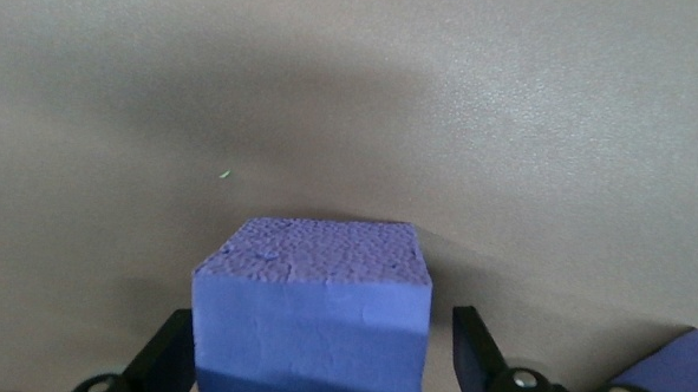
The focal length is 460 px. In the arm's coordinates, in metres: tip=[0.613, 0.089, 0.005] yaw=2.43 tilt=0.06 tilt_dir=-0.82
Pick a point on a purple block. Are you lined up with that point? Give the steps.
Purple block: at (313, 307)
Where the gripper would land: (326, 315)
Error right in the picture ≈ 0.003 m
Error up in the picture ≈ 0.027 m
Picture right, in the arm's axes = (cos(yaw), sin(yaw)) = (cos(2.43), sin(2.43)) = (-0.757, 0.653)
Picture up, in the arm's axes = (-sin(yaw), cos(yaw)) = (-0.653, -0.757)
Move = error right × picture right + error up × picture up = 0.003 × (-0.757, 0.653) + 0.027 × (-0.653, -0.757) = (-0.020, -0.018) m
Target = tip + move = (0.613, 0.089) + (-0.020, -0.018) = (0.593, 0.071) m
Distance to move = √((-0.020)² + (-0.018)²) = 0.027 m
Lined up (within 0.02 m)? 0.027 ≥ 0.02, so no
